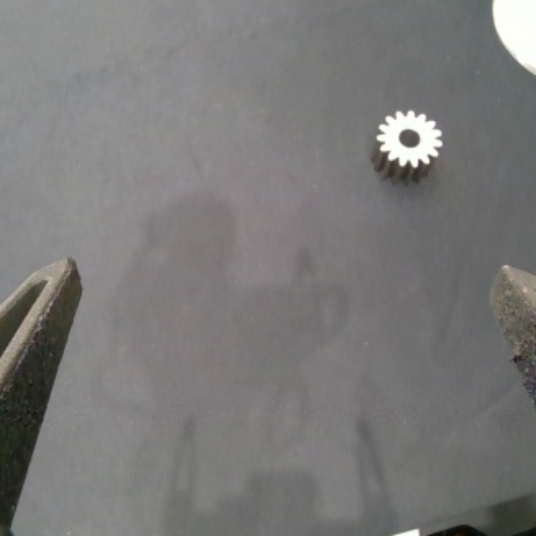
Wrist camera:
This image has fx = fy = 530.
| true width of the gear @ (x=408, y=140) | 41 millimetres |
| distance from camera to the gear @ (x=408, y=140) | 365 millimetres |
